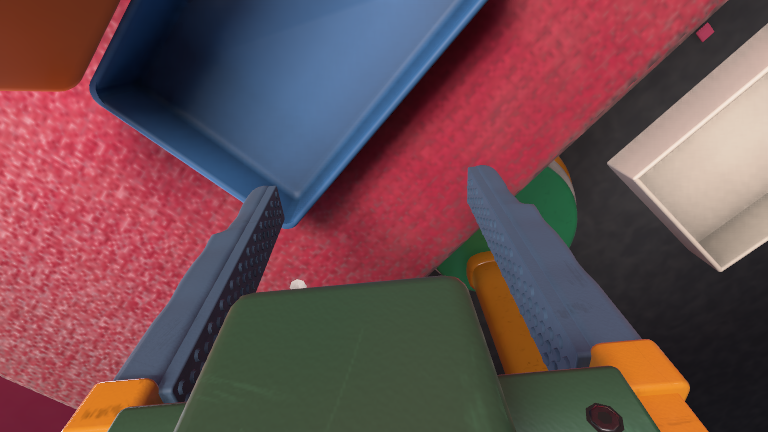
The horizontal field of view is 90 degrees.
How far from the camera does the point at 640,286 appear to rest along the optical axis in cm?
120.6

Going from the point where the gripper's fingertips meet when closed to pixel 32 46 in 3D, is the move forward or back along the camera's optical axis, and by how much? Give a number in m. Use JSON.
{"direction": "back", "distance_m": 0.019}

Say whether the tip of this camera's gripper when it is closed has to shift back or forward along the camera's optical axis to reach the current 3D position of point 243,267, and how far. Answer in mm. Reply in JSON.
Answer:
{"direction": "back", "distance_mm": 50}

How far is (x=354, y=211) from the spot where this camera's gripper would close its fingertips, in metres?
0.094

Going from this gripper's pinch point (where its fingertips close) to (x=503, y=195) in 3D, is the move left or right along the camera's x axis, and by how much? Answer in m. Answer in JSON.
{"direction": "right", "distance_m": 0.047}

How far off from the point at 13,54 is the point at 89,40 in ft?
0.096

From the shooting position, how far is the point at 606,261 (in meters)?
1.163

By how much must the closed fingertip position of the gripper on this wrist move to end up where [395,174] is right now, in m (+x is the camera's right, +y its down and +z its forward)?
(0.012, -0.017, 0.081)

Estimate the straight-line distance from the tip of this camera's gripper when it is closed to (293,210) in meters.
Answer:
0.083

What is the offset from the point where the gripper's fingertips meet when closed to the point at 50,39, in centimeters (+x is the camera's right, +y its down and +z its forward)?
(-12.7, -6.0, -1.6)

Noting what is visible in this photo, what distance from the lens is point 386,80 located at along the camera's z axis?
21.9 cm

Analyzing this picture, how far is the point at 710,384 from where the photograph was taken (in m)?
1.405

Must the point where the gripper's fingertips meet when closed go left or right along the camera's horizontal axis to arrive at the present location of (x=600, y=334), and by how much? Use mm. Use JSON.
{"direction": "right", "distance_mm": 49}

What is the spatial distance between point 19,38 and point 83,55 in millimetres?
28

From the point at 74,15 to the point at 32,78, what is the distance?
3.2 cm

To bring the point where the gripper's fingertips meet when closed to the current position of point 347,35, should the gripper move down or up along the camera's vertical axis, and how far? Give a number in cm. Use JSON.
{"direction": "up", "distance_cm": 8.8}

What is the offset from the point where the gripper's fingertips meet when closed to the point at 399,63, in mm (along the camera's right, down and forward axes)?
(13, -75, 47)

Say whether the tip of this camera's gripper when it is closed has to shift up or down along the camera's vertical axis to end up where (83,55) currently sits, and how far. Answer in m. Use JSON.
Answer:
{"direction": "up", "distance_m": 0.061}

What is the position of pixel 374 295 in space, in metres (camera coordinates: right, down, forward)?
(-0.001, 0.010, 0.048)

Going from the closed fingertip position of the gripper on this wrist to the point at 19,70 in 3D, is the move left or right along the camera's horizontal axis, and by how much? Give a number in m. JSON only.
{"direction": "left", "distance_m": 0.139}
